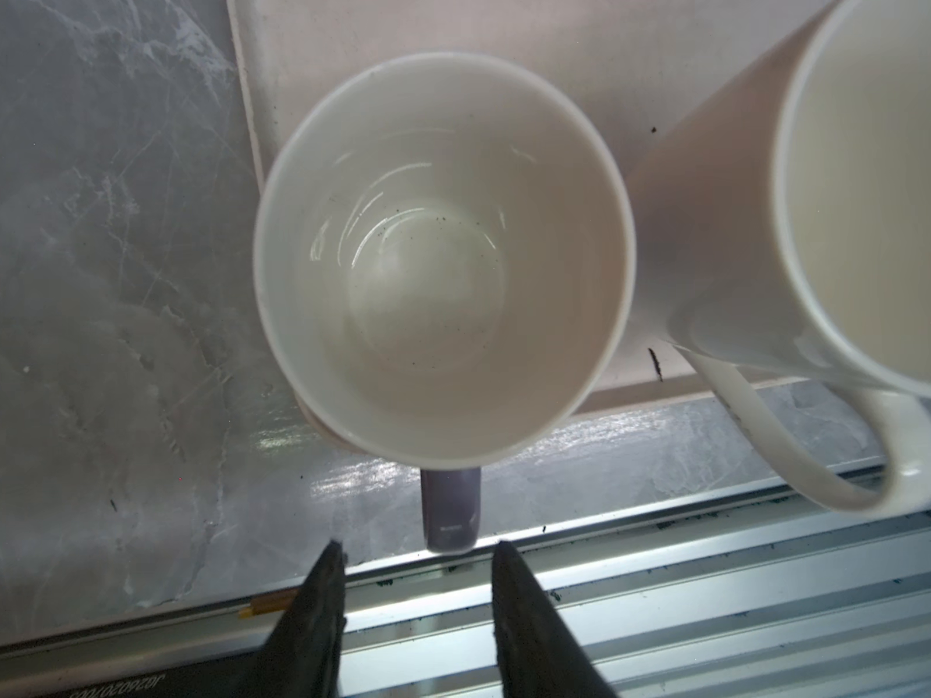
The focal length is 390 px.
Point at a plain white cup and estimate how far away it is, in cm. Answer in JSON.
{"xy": [443, 263], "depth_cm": 16.6}
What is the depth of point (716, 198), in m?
0.088
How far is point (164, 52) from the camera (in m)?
0.168
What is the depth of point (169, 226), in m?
0.173
